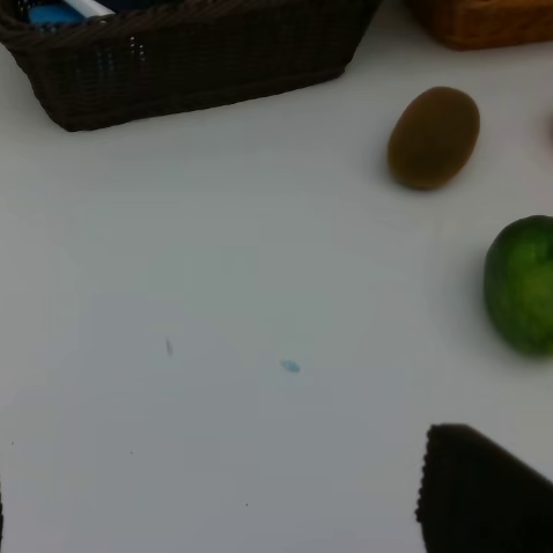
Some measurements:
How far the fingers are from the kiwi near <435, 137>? 39.5cm
